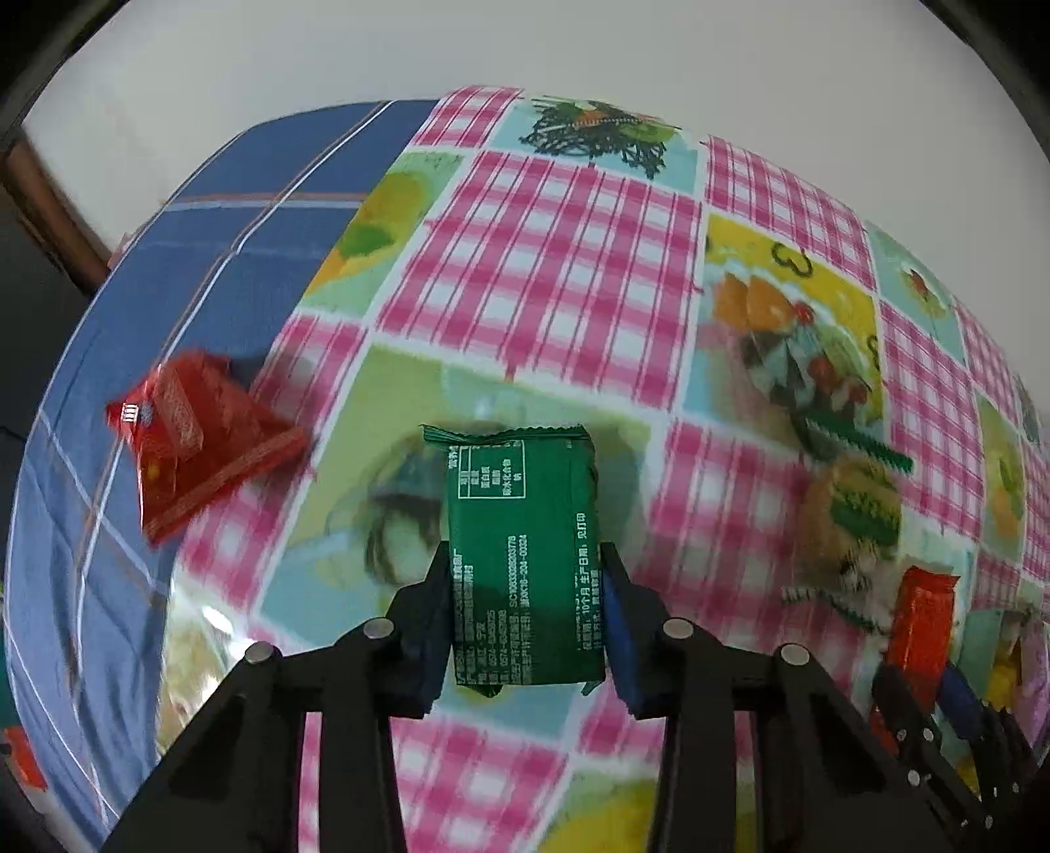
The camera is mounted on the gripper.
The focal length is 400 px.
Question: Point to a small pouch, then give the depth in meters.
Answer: (191, 447), 0.10 m

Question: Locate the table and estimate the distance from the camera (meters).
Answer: (558, 263), 0.16 m

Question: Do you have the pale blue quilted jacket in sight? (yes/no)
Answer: no

